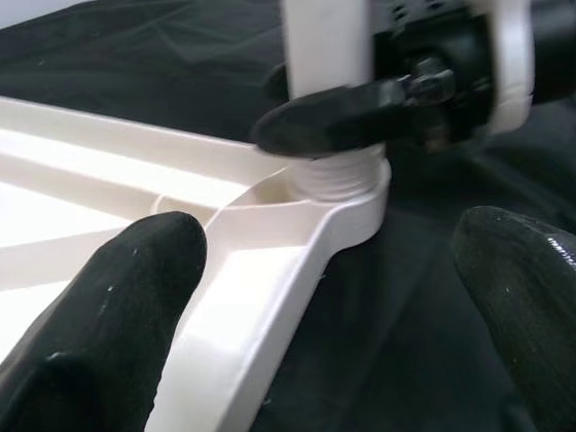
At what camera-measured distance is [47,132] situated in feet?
0.893

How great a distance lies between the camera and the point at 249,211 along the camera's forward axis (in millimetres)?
194

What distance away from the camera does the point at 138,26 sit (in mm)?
459

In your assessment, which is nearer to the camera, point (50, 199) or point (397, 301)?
point (397, 301)

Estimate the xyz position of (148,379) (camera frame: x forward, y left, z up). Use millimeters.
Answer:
(72, 24, -28)

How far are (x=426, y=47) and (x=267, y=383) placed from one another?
14.4 cm

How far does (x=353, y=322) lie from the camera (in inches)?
7.32

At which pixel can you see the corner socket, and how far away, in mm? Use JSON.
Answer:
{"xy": [346, 180], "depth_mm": 187}

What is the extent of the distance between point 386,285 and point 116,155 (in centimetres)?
17.5

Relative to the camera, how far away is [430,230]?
0.216 meters

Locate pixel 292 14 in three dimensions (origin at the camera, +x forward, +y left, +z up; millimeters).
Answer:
(162, -2, 79)

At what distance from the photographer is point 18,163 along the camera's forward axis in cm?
26.2

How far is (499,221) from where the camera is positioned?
8.1cm

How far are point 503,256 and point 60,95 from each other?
0.367 meters

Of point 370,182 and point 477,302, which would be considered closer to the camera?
point 477,302

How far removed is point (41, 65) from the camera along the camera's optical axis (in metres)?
0.401

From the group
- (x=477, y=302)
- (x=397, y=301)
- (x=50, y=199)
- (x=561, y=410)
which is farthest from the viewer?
(x=50, y=199)

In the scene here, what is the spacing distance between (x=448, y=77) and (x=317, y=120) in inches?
2.05
